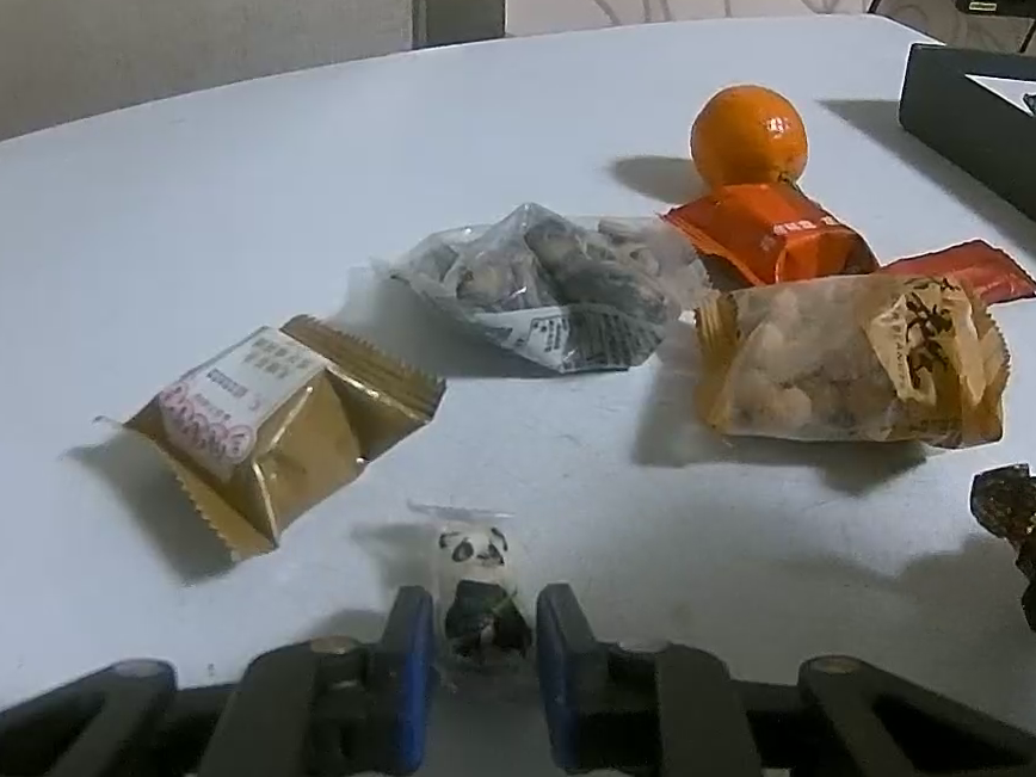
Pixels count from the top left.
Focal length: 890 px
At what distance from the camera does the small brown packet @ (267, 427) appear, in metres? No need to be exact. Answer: 0.18 m
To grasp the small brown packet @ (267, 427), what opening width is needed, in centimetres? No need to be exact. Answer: 4 cm
